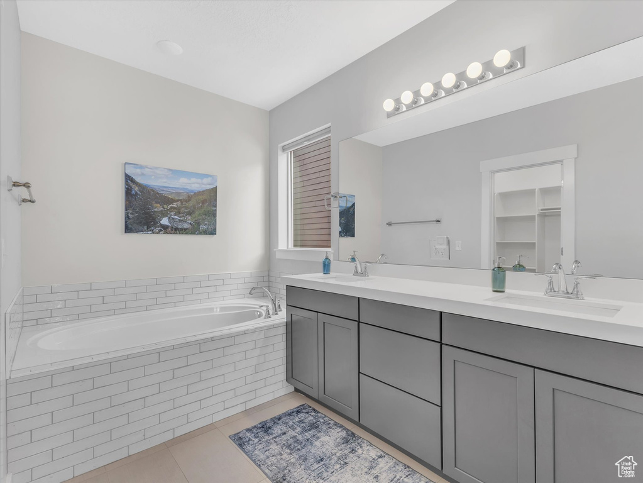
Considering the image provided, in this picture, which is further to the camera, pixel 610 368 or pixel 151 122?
pixel 151 122

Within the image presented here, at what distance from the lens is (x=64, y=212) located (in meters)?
2.49

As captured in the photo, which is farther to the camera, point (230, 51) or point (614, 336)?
point (230, 51)

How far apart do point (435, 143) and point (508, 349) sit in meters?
1.42

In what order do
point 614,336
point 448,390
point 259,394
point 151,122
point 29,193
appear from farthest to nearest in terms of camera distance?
point 151,122 → point 259,394 → point 29,193 → point 448,390 → point 614,336

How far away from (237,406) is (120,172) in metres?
2.10

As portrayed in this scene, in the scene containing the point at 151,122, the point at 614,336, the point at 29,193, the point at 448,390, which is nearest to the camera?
the point at 614,336

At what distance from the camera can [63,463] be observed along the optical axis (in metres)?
1.68

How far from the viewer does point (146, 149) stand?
2.88 meters

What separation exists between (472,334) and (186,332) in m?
2.43

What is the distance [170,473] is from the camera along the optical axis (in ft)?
5.69

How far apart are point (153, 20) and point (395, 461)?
10.3 ft

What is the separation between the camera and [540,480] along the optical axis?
1.27 meters

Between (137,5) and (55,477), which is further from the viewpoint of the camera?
(137,5)

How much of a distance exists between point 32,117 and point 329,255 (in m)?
2.45

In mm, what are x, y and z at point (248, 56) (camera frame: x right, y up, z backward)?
(-591, 1495, -2666)

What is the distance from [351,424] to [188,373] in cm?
111

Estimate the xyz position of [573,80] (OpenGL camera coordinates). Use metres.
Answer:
(1.27, 0.81, -1.65)

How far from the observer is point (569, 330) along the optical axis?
1189 millimetres

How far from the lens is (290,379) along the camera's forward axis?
2590 millimetres

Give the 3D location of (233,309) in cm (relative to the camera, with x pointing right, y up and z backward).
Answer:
(-86, -66, -321)

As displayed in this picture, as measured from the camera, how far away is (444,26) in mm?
2135

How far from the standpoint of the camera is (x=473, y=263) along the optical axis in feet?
6.61
